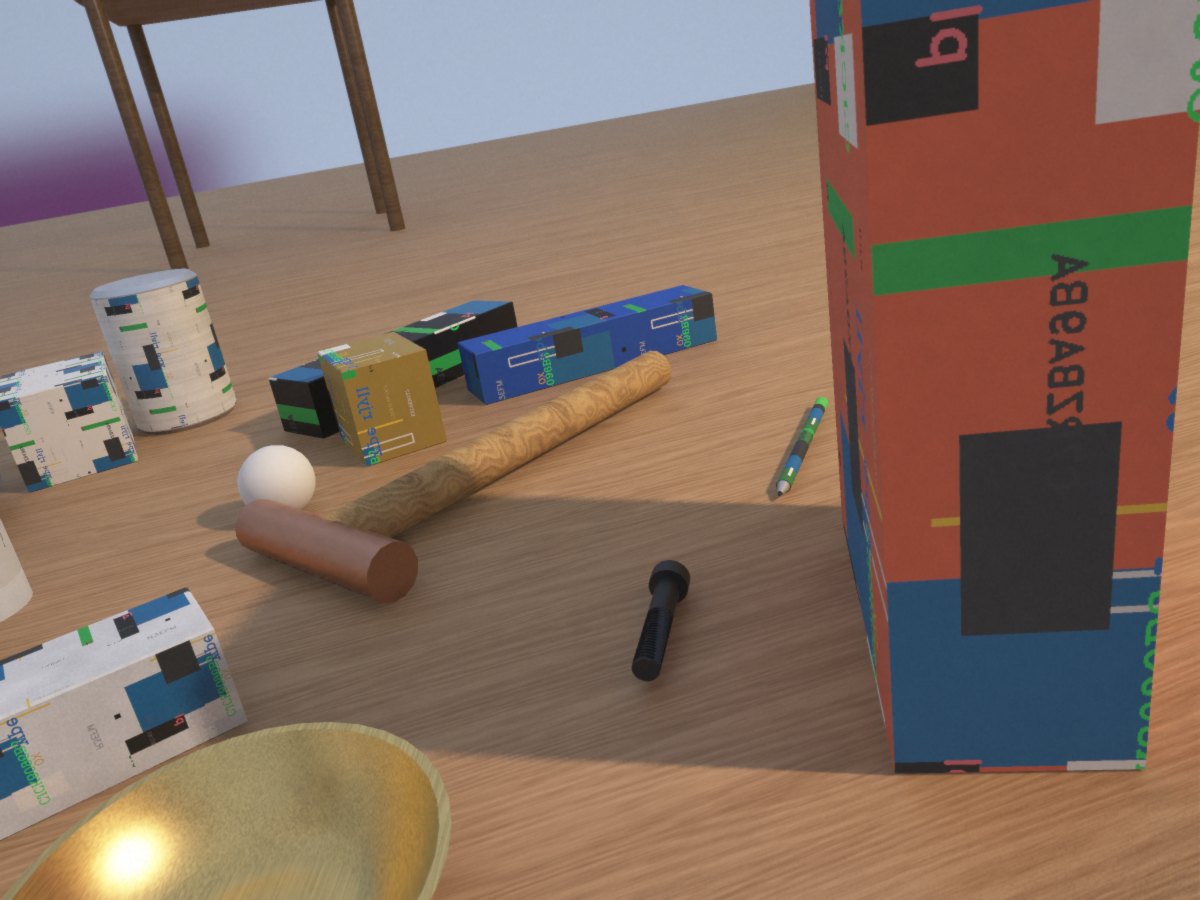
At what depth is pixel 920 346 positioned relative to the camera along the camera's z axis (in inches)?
8.27

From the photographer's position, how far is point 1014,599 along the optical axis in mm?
232

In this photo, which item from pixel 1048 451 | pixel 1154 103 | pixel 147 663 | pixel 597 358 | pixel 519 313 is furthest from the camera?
pixel 519 313

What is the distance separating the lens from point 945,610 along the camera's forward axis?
0.773ft

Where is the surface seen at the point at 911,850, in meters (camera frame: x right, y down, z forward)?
(0.080, 0.102, 0.234)

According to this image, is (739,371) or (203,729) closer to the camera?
(203,729)

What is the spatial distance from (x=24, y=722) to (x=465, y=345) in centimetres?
39.8

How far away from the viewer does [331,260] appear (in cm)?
143.0

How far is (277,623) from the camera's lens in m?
0.393

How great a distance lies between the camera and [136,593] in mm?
442

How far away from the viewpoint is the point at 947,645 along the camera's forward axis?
240 millimetres

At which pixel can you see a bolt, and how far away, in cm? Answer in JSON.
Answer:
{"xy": [659, 617], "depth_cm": 33.0}

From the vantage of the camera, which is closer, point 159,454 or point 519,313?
point 159,454

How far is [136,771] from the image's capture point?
310mm

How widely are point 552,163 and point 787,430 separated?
2237 millimetres

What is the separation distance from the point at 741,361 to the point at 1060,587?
415 mm

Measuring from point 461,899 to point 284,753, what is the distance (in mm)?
70

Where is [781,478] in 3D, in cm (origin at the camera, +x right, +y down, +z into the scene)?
(8.6, 1.3, 43.3)
